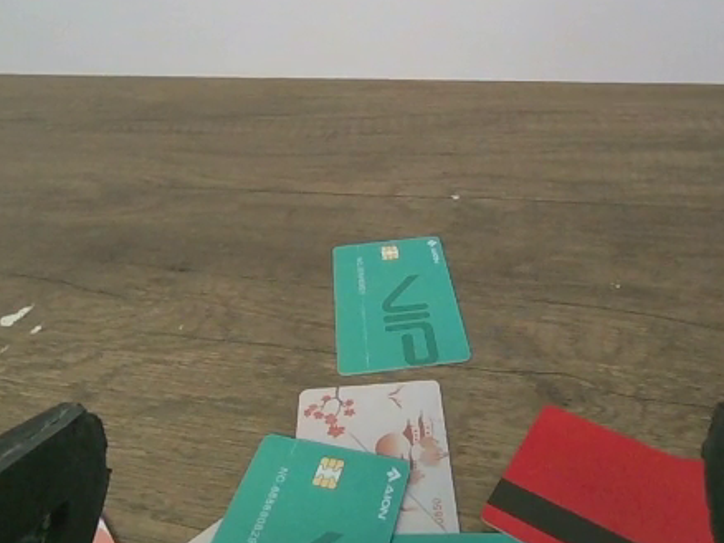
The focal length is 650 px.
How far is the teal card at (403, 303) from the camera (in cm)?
28.9
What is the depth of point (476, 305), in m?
0.286
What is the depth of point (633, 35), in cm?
45.7
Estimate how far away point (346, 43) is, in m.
0.497
